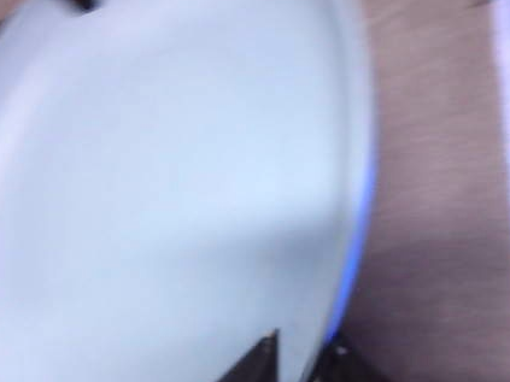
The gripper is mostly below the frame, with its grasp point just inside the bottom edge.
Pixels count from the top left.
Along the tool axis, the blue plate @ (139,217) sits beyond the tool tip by 8 cm.
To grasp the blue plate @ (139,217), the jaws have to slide left.
